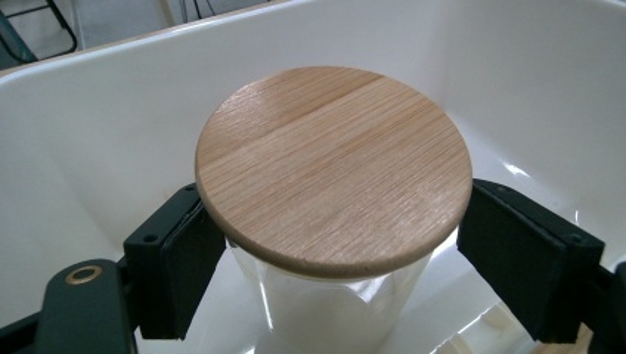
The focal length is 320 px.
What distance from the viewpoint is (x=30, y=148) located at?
0.115m

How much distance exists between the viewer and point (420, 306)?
0.144 meters

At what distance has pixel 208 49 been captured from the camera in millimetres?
138

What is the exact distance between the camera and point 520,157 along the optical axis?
0.621 feet

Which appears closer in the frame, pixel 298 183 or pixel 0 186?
pixel 298 183

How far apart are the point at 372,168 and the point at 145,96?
10.9 cm

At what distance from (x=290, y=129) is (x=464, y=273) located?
120mm

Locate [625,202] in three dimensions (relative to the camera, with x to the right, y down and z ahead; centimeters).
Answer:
(14.7, 1.2, 15.0)

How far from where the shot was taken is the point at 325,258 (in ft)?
0.198

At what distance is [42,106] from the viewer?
0.379 ft

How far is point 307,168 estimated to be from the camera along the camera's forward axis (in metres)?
0.074

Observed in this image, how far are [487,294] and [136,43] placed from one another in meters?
0.185

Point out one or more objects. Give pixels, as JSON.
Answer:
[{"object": "clear jar", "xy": [332, 306]}]

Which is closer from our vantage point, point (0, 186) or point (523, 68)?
point (0, 186)

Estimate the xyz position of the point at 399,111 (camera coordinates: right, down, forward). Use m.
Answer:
(0.023, -0.018, 0.087)

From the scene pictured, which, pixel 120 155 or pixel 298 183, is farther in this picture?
pixel 120 155

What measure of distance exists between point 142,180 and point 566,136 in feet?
0.702

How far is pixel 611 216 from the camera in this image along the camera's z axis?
0.157 meters
